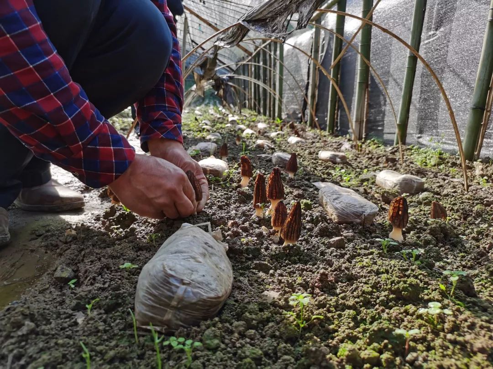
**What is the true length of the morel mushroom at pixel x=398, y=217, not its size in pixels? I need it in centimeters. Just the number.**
9.4

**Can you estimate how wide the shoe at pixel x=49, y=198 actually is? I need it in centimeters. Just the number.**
8.0

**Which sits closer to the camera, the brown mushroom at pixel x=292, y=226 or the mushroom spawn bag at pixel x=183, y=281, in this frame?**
mushroom spawn bag

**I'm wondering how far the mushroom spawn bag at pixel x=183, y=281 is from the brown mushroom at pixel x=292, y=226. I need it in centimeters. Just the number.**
29.6

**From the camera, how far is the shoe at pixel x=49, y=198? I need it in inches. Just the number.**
43.5

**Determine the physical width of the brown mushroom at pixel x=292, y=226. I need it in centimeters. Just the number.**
3.5

